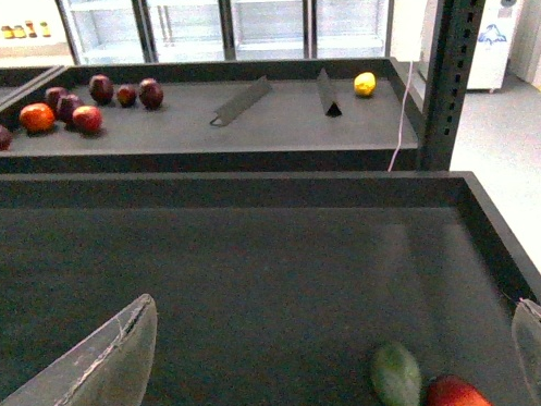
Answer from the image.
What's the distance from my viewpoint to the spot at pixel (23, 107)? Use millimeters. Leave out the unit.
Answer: 1325
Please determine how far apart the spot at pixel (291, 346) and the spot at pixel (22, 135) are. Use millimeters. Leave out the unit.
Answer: 1059
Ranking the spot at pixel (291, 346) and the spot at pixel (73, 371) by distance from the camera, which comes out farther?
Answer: spot at pixel (291, 346)
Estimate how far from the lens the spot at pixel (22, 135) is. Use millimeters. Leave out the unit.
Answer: 1253
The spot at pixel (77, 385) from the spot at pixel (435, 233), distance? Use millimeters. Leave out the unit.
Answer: 779
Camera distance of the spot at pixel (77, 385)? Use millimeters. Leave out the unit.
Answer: 71
